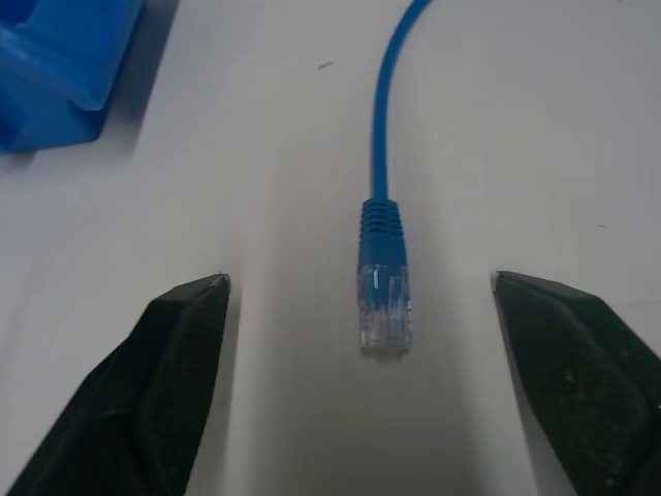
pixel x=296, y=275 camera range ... 12.2 cm.
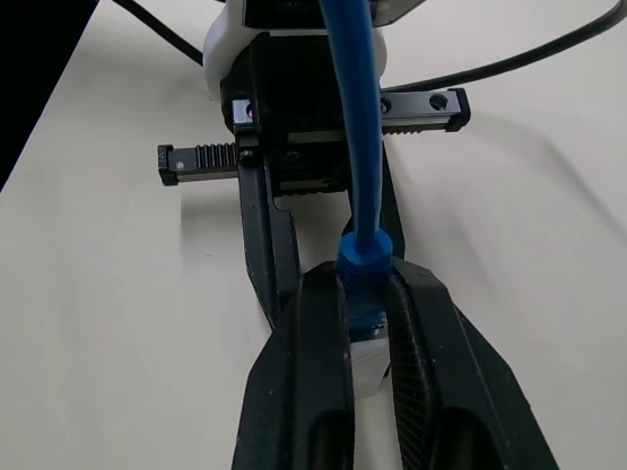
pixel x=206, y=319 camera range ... 16.0 cm.
